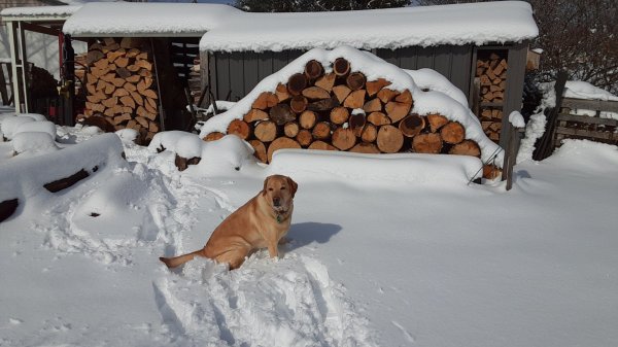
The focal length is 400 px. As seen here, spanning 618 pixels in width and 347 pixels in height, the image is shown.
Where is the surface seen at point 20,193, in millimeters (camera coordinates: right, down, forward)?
(-2517, 170, 3496)

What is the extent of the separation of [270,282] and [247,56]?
613 centimetres

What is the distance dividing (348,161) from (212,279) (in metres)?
2.87

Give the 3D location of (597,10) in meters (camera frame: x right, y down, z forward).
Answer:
(10.50, -5.92, 14.59)

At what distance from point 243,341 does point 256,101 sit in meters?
4.49

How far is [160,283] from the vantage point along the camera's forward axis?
2684 millimetres

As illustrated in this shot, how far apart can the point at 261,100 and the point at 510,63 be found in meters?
4.42

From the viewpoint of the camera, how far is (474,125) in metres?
5.64

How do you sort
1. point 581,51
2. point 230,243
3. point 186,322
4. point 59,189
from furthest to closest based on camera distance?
1. point 581,51
2. point 59,189
3. point 230,243
4. point 186,322

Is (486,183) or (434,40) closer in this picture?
(486,183)

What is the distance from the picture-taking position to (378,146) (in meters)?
5.88

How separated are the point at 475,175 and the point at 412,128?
3.56 feet

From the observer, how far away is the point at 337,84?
6.02m

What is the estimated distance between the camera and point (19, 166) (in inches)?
140

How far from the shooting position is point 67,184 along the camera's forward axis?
4.07 meters

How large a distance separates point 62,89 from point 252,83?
5.10 metres

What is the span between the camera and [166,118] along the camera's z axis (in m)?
9.53

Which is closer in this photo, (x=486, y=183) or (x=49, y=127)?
(x=486, y=183)

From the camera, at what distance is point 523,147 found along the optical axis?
802cm

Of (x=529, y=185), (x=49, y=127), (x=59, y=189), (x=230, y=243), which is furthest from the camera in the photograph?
(x=49, y=127)

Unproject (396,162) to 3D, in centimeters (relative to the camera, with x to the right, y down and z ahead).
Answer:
(113, -15, 523)

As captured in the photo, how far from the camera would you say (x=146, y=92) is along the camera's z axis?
8844 mm

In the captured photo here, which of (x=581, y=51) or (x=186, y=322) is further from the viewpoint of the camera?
(x=581, y=51)
